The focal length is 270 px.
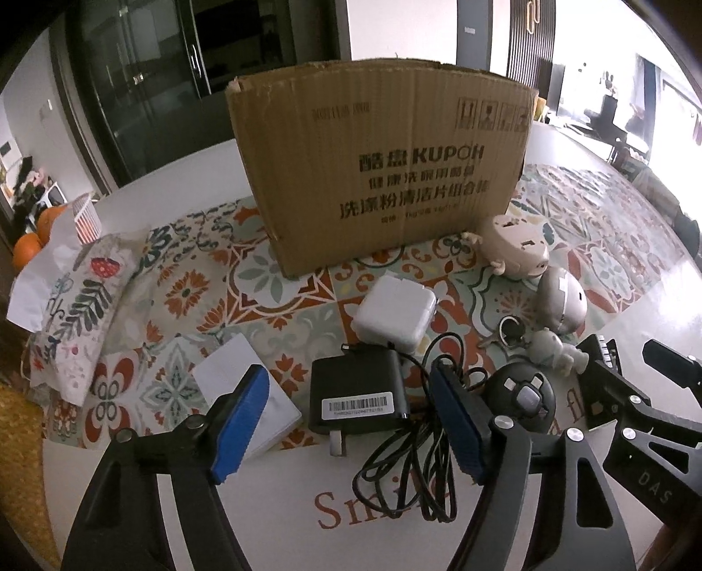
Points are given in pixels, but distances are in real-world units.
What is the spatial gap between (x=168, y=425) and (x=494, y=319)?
26.2cm

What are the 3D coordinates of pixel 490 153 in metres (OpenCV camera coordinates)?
(0.114, -0.116, 0.171)

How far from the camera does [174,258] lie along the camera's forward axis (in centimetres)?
25.8

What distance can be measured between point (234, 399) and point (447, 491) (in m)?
0.130

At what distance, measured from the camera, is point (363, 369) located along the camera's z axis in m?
0.145

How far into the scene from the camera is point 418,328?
0.157 metres

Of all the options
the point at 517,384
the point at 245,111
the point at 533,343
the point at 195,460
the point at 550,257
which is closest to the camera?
the point at 195,460

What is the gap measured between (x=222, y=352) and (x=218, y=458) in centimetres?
12.0

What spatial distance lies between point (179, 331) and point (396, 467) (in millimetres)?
199

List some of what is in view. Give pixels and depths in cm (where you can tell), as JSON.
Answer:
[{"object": "black power adapter", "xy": [357, 395], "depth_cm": 13.4}, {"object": "floral pouch", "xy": [74, 308]}, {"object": "flat white box", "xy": [276, 416], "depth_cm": 14.4}, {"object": "brown cardboard box", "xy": [381, 163], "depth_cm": 15.9}, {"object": "white charger", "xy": [395, 314], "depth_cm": 16.3}]

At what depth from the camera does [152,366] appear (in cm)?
18.1

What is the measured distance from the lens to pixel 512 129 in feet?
0.509

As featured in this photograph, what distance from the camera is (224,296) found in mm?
218

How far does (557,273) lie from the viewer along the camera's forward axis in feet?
0.571

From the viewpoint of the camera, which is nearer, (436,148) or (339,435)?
(339,435)

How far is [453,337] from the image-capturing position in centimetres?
18.2

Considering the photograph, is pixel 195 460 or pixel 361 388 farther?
pixel 361 388

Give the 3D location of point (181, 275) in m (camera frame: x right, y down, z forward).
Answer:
(-0.172, -0.024, 0.240)
